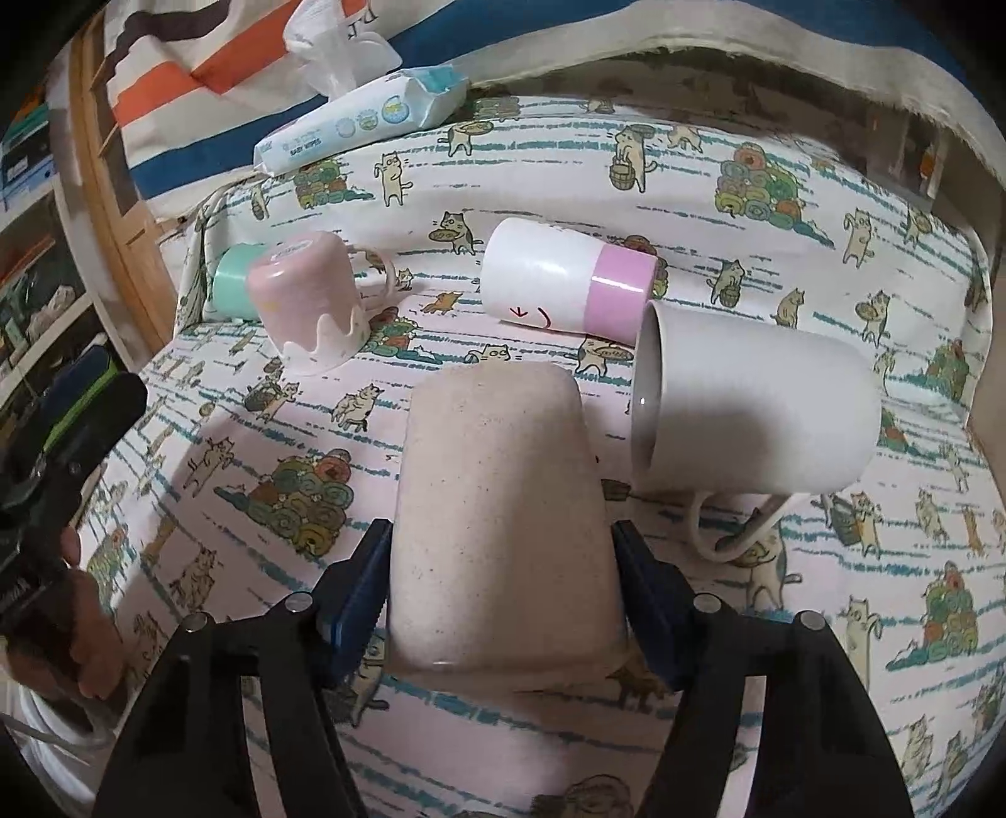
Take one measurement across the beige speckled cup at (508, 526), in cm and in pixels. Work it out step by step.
Actual size ≈ 6.0 cm
Opposite edges: (393, 526), (610, 526)
Apparent size = 610 − 393 = 217 px
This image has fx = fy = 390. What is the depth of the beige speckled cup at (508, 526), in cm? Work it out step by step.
Depth = focal length × actual size / apparent size = 390 × 6.0 / 217 = 10.8 cm
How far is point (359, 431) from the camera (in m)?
0.223
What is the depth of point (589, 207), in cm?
25.1
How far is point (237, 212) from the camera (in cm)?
33.9
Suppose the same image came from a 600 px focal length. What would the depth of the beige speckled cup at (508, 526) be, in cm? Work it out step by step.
Depth = focal length × actual size / apparent size = 600 × 6.0 / 217 = 16.6 cm
